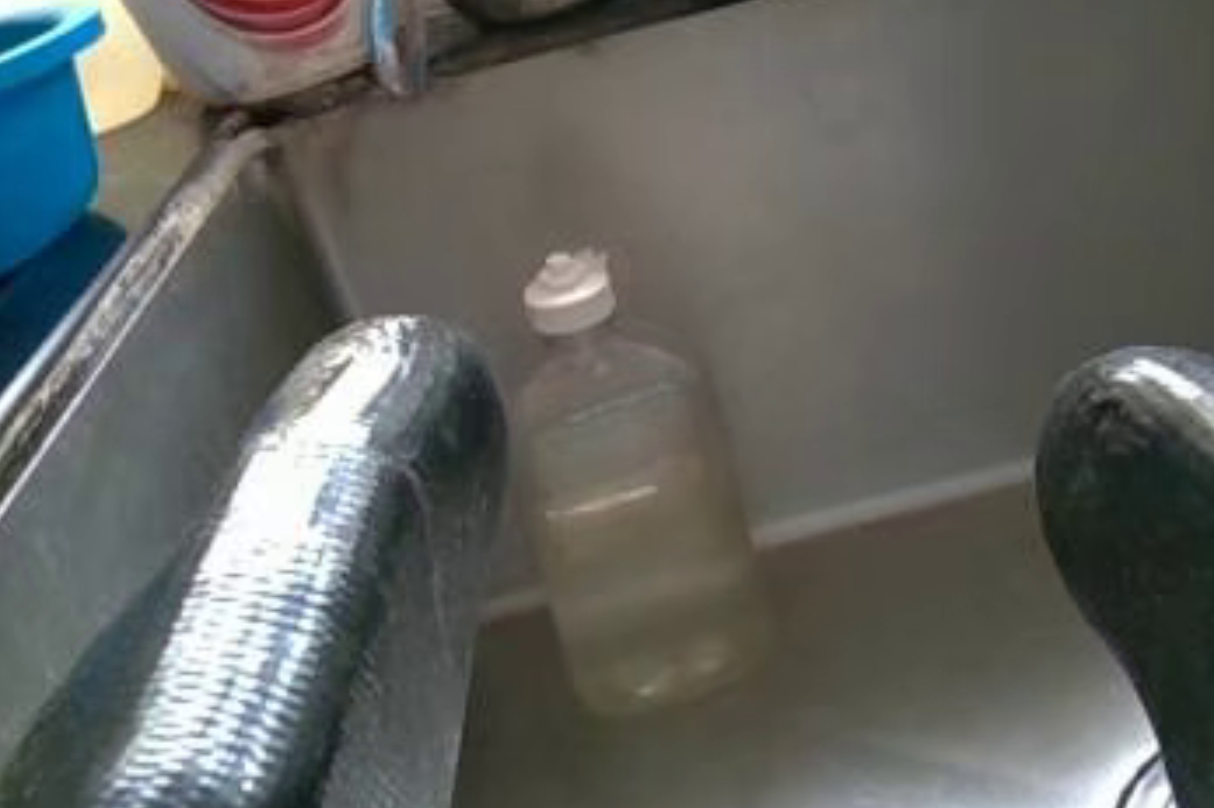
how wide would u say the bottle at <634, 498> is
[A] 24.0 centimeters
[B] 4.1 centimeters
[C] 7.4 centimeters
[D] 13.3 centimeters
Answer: [C]
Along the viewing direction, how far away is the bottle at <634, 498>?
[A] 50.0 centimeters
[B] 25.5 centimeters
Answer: [A]
